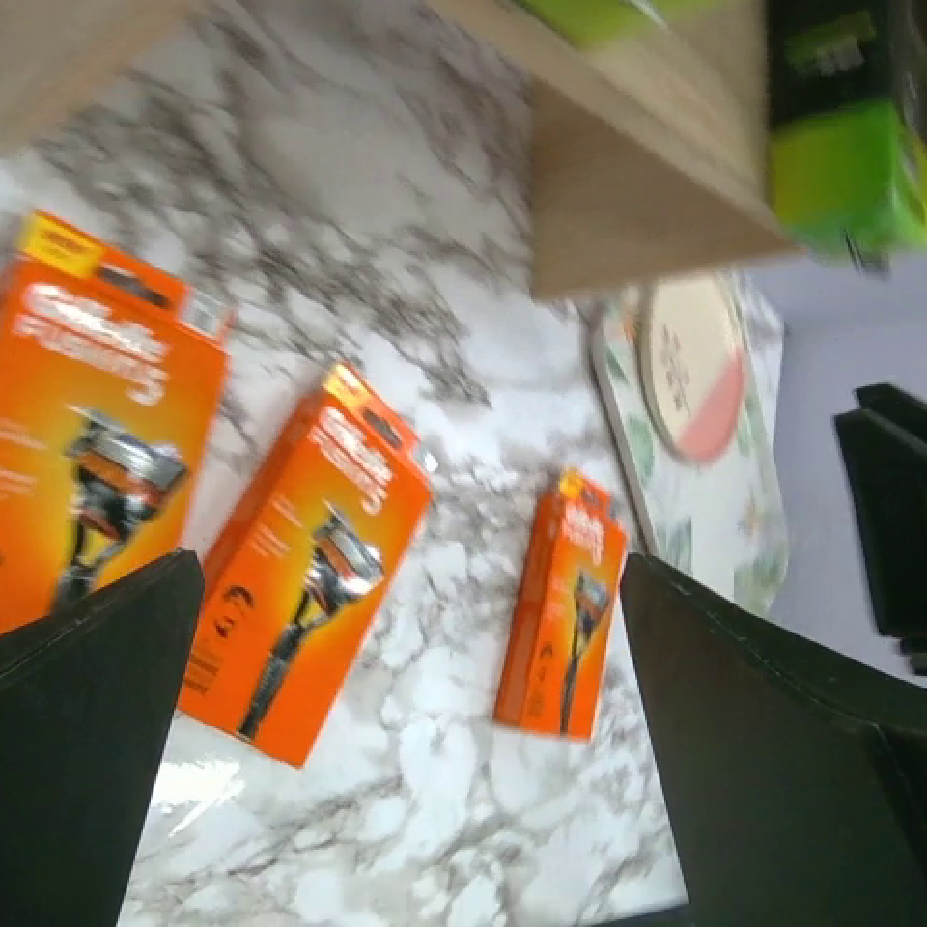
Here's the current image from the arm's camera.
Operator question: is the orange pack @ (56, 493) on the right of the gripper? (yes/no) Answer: No
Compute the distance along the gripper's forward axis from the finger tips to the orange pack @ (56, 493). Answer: 4.3 inches
